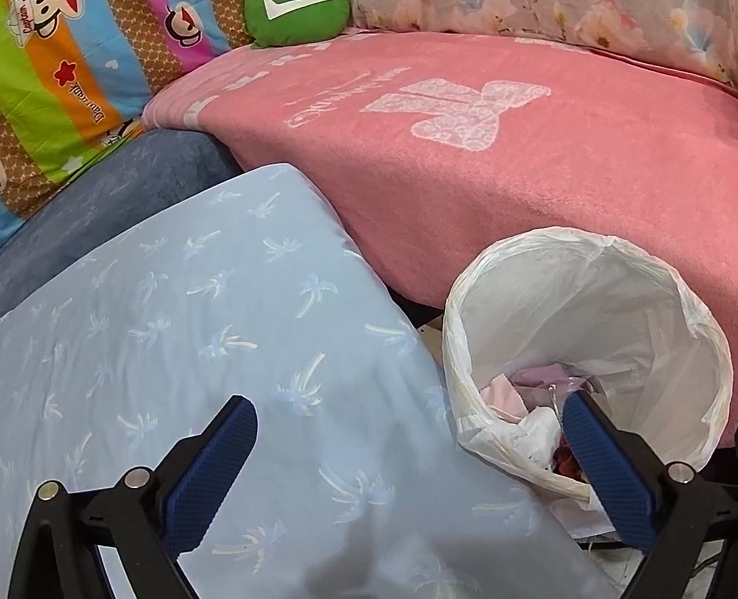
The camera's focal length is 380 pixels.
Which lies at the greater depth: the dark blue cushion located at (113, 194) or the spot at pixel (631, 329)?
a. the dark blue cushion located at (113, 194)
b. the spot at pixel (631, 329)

a

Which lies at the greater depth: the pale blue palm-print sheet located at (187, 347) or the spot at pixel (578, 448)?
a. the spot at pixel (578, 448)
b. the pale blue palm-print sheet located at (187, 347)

b

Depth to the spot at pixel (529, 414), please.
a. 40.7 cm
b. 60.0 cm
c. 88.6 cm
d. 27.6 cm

a

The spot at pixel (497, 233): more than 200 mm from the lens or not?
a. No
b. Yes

b

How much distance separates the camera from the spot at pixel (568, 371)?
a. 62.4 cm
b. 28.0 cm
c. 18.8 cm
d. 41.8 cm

d

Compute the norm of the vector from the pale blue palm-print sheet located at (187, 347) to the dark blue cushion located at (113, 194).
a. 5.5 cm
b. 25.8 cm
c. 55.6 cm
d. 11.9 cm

c

